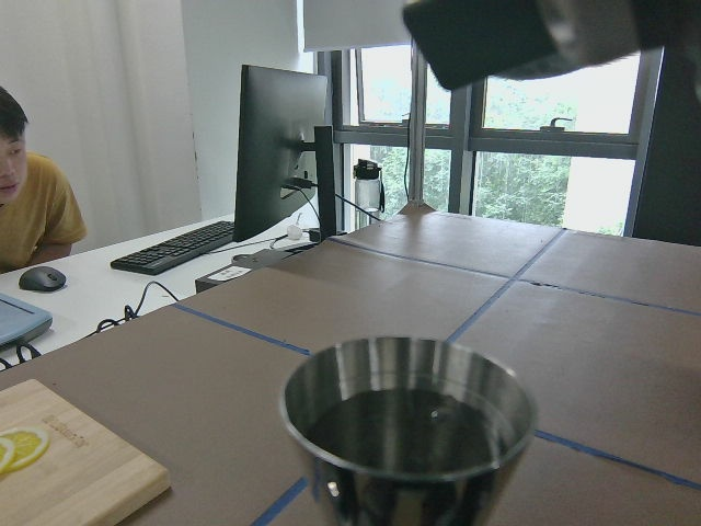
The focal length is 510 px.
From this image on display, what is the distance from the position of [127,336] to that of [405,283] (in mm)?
436

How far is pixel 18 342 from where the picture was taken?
849 mm

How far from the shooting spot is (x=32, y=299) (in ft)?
3.446

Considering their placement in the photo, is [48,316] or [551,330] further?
[48,316]

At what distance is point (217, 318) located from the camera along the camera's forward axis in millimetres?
728

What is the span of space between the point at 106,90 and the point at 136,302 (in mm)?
1698

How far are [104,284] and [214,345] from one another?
619mm

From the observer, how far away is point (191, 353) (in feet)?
2.069

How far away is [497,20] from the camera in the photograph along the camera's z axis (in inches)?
3.63

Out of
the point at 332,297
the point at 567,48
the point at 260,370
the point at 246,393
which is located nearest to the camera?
the point at 567,48

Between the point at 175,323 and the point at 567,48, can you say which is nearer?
the point at 567,48

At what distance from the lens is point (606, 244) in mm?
1070

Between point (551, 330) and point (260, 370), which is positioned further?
point (551, 330)

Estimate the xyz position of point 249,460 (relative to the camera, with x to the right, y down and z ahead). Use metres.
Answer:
(-0.090, 0.171, 0.447)

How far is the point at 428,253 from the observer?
101.3cm

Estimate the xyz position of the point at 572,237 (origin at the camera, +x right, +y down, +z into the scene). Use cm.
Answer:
(48.8, -6.3, 112.4)

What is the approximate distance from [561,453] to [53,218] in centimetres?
127.6

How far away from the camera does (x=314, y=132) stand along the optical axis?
44.08 inches

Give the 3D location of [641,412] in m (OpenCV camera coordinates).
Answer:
(0.293, 0.148, 0.513)

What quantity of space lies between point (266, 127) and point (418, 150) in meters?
0.482

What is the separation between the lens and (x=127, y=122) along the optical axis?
2415mm

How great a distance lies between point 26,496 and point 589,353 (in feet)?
1.968

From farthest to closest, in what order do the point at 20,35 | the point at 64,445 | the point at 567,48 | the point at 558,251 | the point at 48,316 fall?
1. the point at 20,35
2. the point at 558,251
3. the point at 48,316
4. the point at 64,445
5. the point at 567,48
